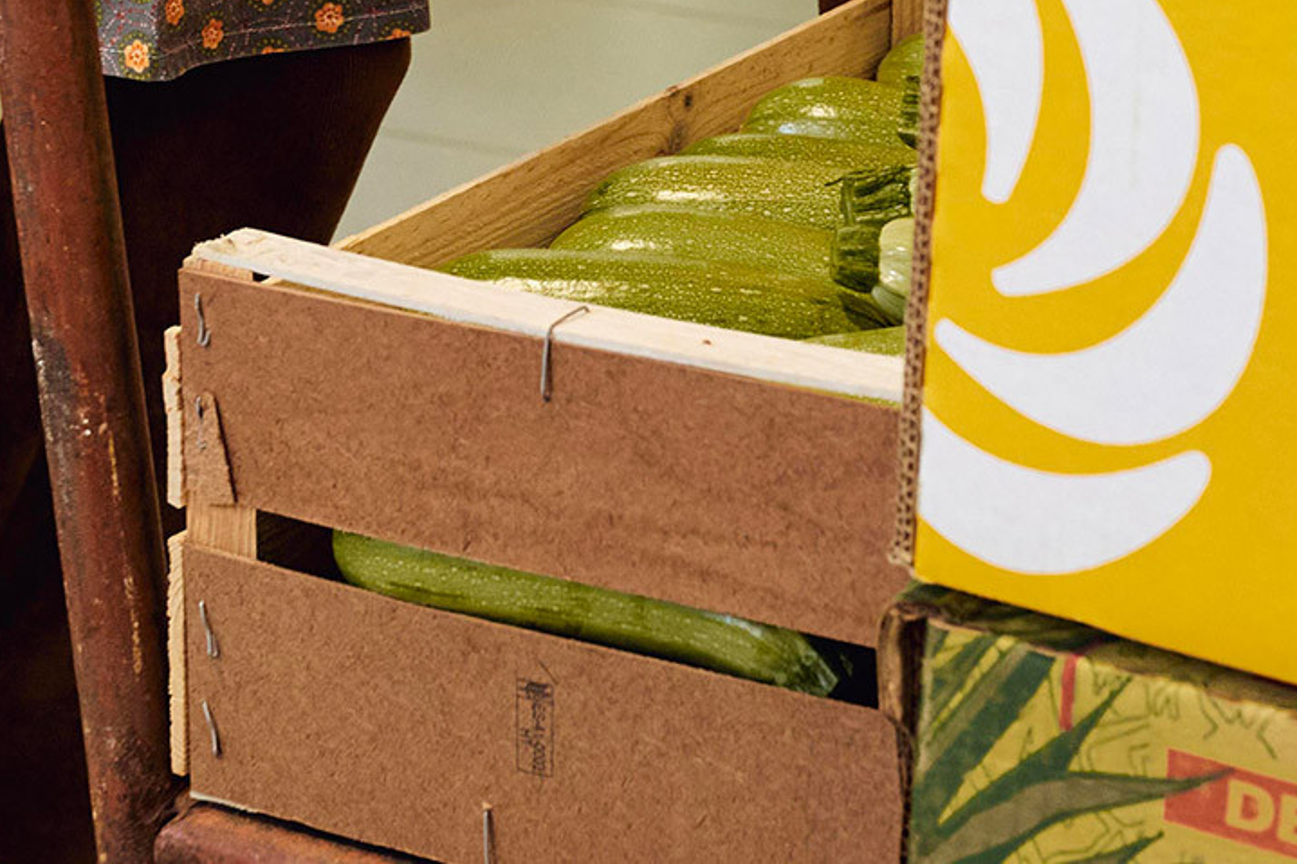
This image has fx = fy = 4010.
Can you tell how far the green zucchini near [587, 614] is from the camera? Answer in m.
about 1.51 m

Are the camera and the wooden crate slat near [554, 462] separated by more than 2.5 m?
no

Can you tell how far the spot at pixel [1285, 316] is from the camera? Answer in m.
about 1.25 m

